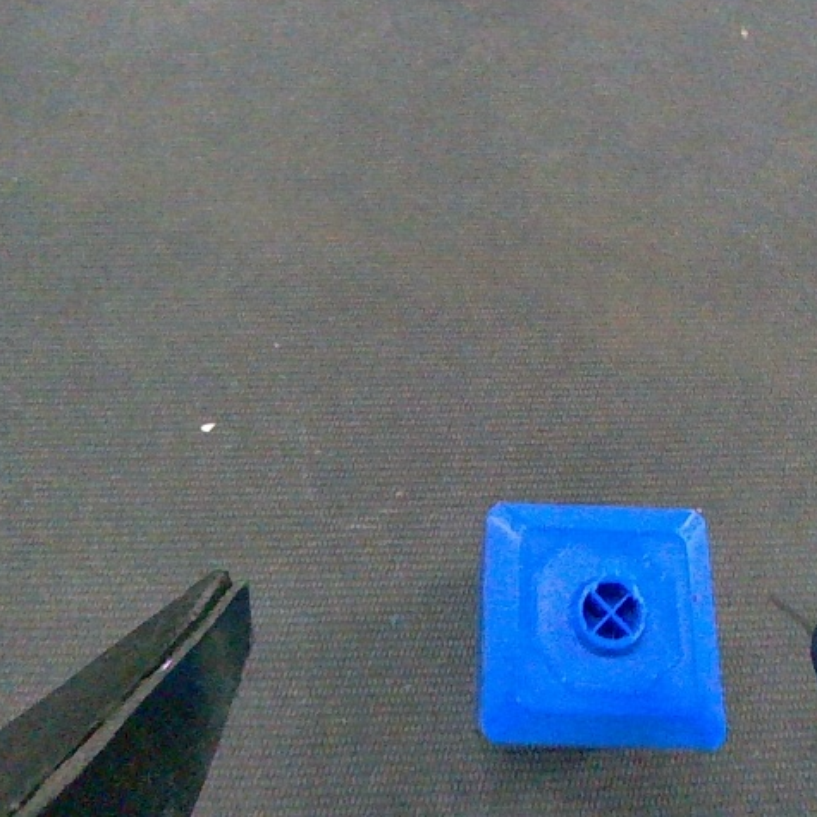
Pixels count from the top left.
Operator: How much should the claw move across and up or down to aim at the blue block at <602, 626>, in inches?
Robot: Right 0.6 in, down 1.1 in.
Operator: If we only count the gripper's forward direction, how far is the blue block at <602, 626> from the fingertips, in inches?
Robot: 0.6 in.
